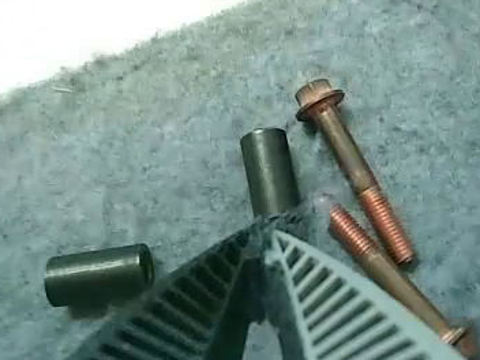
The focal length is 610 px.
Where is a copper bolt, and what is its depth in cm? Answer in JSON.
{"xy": [345, 229], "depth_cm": 22.0}
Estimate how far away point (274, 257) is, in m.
0.11
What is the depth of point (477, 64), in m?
0.25
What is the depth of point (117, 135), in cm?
24.4
